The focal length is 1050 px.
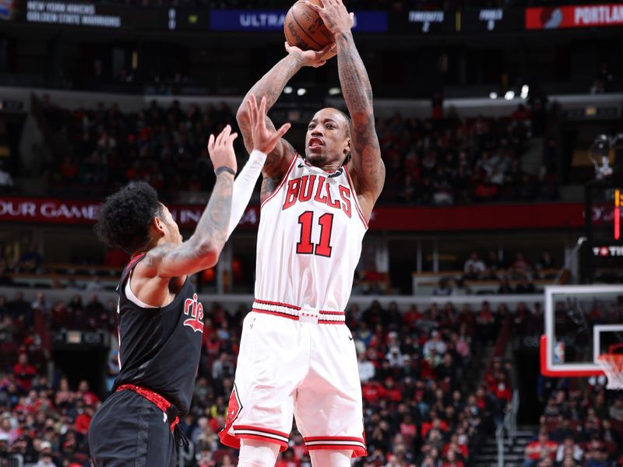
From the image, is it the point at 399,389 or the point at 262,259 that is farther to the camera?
the point at 399,389

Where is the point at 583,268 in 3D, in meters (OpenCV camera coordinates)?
(3.71, 0.47, 14.27)

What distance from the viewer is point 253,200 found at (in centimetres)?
2698

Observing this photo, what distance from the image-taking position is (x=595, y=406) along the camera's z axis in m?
19.1

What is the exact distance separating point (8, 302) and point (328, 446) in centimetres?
1831

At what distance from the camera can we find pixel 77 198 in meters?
26.5

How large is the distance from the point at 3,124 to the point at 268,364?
973 inches

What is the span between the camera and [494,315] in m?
23.8

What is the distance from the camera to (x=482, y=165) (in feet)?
90.7

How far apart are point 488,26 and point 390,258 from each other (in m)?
7.04

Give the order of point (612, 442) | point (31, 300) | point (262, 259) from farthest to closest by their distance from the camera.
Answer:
point (31, 300) → point (612, 442) → point (262, 259)

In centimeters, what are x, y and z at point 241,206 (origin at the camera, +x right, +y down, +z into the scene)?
(-36, -14, 534)

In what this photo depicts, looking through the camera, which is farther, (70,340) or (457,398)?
(70,340)

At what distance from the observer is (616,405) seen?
19.0 m

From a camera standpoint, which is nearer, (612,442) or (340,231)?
(340,231)

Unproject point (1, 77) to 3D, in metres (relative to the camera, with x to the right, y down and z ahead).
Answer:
(-8.93, -4.49, 30.08)

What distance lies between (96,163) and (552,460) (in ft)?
50.0

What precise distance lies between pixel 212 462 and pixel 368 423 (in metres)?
3.04

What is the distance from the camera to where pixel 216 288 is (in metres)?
27.5

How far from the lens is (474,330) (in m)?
23.4

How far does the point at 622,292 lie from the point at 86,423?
9.18 meters

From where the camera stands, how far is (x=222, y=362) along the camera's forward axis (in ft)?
67.1

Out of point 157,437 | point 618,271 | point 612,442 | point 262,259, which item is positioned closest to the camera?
point 157,437
